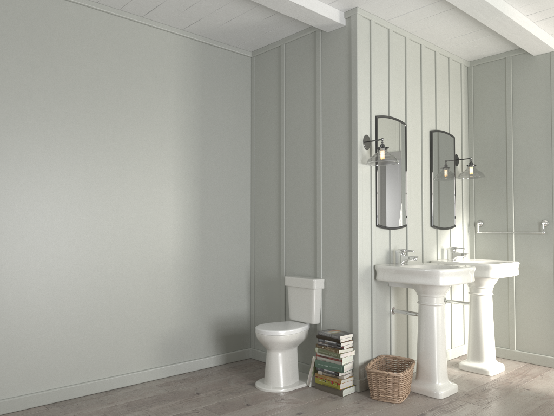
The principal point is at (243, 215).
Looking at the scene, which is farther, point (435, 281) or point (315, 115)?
point (315, 115)

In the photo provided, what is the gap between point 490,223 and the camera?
175 inches

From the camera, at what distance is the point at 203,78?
4.04 metres

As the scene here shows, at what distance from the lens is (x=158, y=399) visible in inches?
128

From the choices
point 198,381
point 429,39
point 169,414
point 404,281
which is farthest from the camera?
point 429,39

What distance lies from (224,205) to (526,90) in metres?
2.87

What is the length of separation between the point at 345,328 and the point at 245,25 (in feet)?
8.10

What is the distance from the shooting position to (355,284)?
345cm

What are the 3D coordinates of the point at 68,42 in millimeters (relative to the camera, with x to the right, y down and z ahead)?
(-1206, -1195, 3307)

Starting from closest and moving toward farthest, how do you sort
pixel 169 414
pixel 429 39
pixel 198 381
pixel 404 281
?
pixel 169 414 → pixel 404 281 → pixel 198 381 → pixel 429 39

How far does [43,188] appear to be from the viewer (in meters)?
3.18

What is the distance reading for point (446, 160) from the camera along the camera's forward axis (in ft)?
14.0

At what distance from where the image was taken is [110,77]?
3501 millimetres

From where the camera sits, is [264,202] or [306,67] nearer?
[306,67]

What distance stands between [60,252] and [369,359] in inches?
91.7

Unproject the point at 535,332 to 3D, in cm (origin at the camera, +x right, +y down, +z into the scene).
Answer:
(253, 102, 414)

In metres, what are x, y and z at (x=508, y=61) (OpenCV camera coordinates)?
(2.41, -1.40, 4.35)

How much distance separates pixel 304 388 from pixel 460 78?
320 centimetres

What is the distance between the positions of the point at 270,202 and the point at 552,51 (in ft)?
8.93

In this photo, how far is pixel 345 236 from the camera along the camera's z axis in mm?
3535

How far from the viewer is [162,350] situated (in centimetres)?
373

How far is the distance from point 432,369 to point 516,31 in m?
2.63
